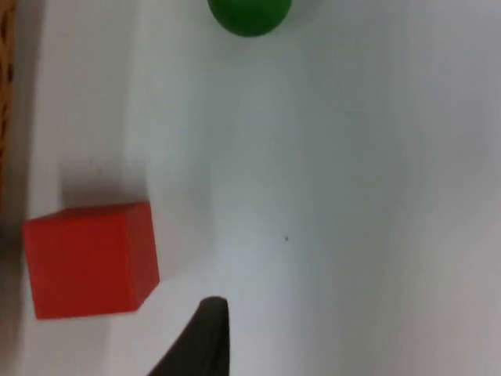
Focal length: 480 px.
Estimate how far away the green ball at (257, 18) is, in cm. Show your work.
Real span ≈ 3.6 cm
Opposite edges: (215, 18), (284, 18)
Span in the image = 284 - 215 = 69 px
Distance from the camera = focal length × real span / span in the image = 480 × 3.6 / 69 = 25.0 cm
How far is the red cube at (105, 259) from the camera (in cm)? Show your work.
Real span ≈ 6.5 cm
Opposite edges: (28, 267), (155, 254)
Span in the image = √((155 - 28)² + (267 - 254)²) = 128 px
Distance from the camera = focal length × real span / span in the image = 480 × 6.5 / 128 = 24.4 cm
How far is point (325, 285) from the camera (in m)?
0.274
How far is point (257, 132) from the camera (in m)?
0.271
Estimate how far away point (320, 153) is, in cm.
27.0
